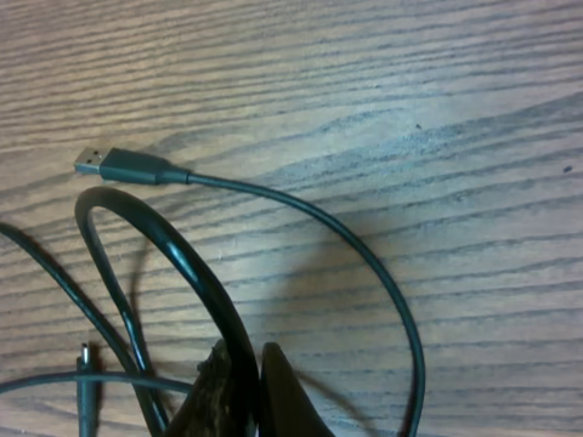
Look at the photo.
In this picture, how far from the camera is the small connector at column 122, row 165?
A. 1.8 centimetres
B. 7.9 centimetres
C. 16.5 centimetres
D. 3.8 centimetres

C.

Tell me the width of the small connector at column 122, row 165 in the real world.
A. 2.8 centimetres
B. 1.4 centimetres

B.

